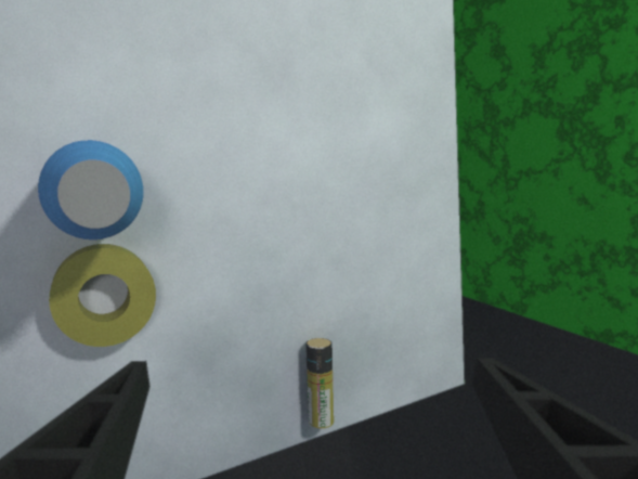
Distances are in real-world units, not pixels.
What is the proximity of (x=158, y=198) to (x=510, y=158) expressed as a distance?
0.479m

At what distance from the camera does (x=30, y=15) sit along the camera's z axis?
264 mm

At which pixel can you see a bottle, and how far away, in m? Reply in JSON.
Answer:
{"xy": [90, 190], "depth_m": 0.195}

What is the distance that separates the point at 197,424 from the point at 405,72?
324 mm

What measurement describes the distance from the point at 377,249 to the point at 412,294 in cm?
5.8

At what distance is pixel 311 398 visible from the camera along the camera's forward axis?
379 mm

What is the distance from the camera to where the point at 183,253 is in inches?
12.87

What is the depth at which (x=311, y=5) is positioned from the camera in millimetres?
347

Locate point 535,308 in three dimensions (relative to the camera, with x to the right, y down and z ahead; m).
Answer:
(0.275, 0.089, 0.639)

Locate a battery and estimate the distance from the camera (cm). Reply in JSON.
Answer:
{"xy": [320, 383], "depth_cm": 37.4}

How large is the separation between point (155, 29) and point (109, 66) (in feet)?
0.127

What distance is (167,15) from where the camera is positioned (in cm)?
30.0

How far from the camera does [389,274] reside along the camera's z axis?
16.34 inches

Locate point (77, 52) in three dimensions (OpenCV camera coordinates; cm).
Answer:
(-15.0, -11.6, 27.8)

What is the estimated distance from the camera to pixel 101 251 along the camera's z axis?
0.283m

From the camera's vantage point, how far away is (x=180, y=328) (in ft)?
1.094
